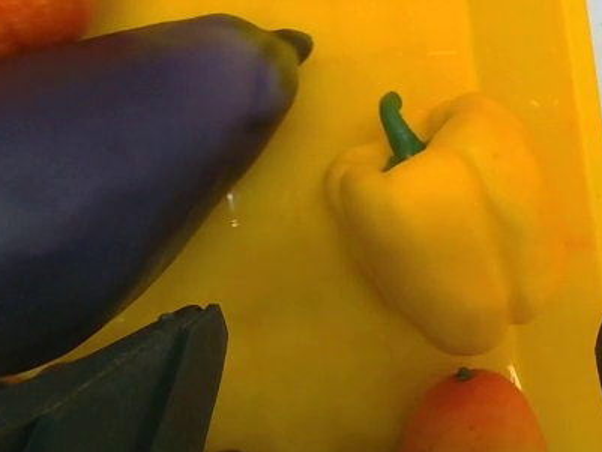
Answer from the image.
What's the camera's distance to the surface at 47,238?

6.6 in

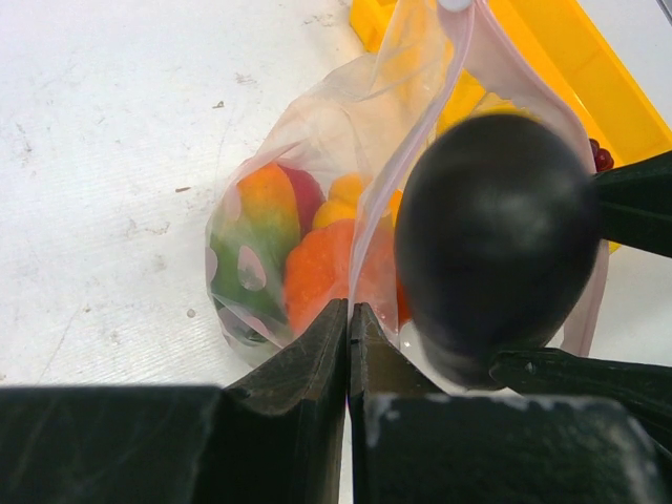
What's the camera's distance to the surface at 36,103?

15.9 in

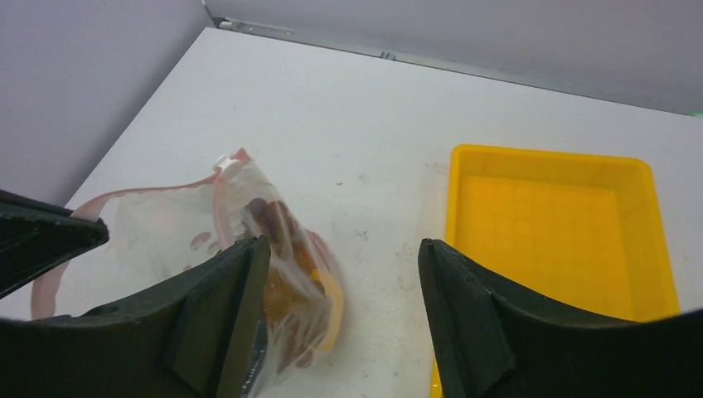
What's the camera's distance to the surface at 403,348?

17.7 in

